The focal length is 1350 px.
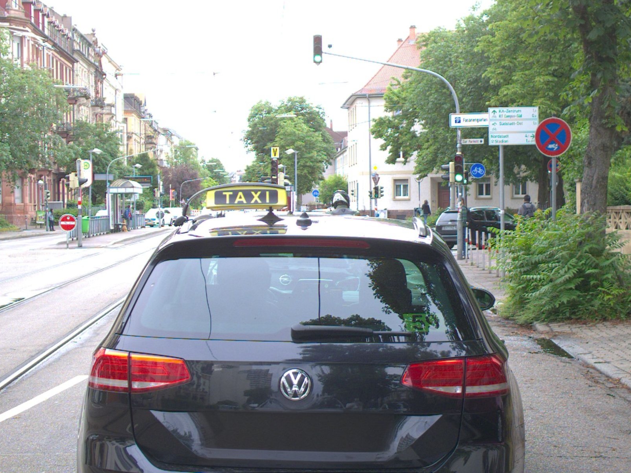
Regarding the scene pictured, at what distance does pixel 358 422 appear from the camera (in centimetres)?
467

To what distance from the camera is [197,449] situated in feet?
15.6

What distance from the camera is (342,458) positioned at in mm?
4692

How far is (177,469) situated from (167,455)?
141mm

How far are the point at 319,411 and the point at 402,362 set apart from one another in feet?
1.11

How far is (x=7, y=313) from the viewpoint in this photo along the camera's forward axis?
63.9 feet

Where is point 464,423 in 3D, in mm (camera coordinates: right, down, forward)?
(525, 651, 4747)

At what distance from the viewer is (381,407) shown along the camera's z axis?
4.72m

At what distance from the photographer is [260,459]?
4.70m

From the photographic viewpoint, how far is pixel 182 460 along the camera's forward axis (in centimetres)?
463

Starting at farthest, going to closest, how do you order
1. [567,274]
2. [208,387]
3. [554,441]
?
[567,274] → [554,441] → [208,387]

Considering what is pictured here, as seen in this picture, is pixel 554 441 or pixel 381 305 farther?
pixel 554 441

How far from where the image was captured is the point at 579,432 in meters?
9.59

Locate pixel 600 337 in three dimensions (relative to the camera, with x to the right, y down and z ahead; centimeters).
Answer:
(350, 123, 1663)

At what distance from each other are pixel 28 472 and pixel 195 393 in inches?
129

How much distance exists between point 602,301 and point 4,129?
6473 cm

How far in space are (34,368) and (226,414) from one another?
818 centimetres

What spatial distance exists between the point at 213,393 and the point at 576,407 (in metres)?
6.66

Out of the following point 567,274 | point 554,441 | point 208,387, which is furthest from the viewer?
point 567,274

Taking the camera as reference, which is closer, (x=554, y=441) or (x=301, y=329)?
(x=301, y=329)

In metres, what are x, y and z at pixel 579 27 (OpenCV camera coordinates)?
(3.56, -2.79, 18.16)

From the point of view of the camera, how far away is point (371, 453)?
15.5 feet
